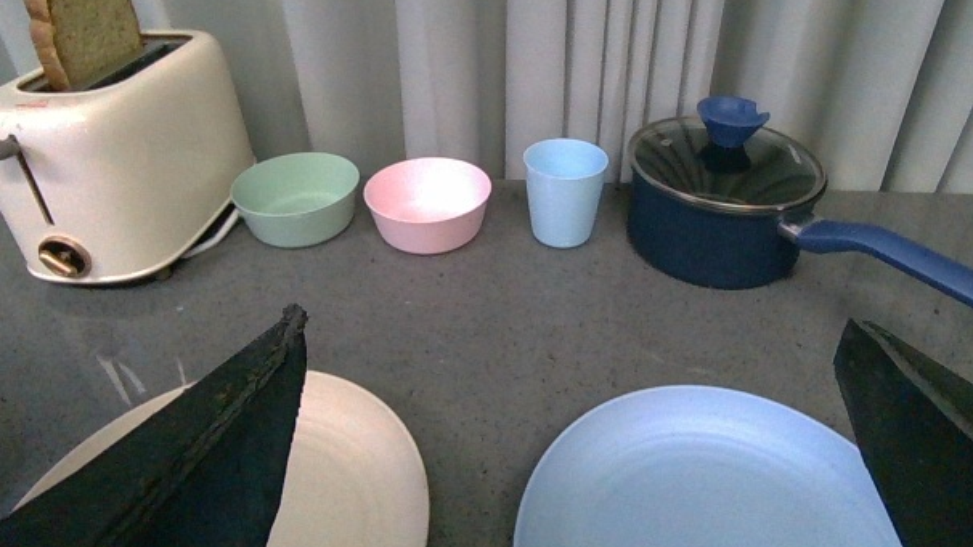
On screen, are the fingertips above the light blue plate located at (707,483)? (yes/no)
Yes.

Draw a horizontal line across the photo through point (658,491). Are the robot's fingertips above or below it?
Above.

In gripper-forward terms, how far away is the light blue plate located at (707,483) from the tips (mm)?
164 millimeters.

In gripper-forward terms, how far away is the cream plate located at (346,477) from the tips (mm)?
160 millimeters.

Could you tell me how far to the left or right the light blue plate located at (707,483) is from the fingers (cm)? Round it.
Right 11 centimeters.

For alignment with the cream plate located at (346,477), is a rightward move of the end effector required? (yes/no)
No.

